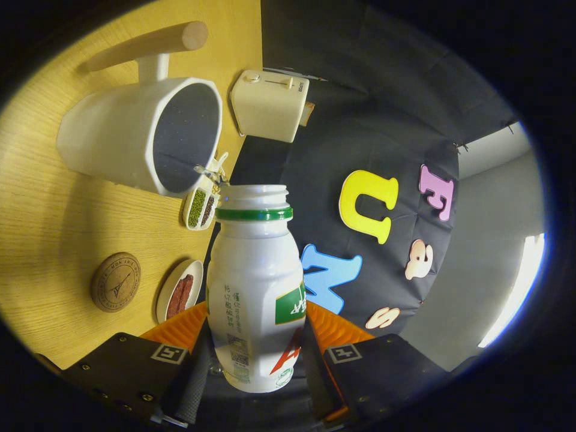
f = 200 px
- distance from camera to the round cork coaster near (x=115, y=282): 13.5 centimetres
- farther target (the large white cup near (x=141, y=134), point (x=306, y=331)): point (x=306, y=331)
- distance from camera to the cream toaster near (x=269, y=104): 32.7 centimetres
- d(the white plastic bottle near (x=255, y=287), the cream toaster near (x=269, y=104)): 37.9 centimetres
